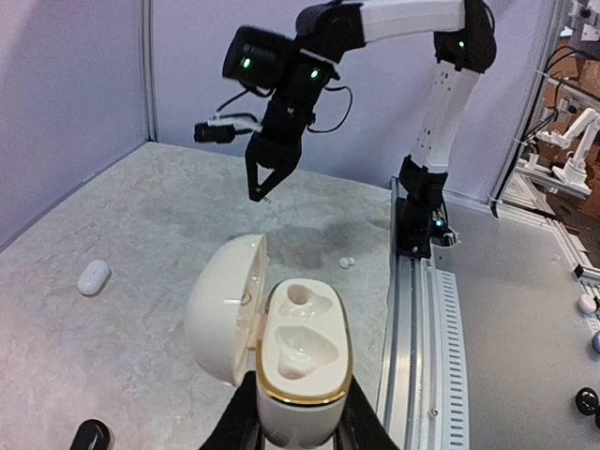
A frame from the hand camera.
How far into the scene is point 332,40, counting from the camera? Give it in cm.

Roughly 32.2 cm.

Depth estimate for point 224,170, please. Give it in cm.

Roughly 76.1 cm.

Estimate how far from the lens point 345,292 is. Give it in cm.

Roughly 48.5 cm.

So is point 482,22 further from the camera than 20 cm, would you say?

Yes.

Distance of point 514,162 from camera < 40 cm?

No.

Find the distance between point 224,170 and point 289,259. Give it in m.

Roughly 0.339 m.

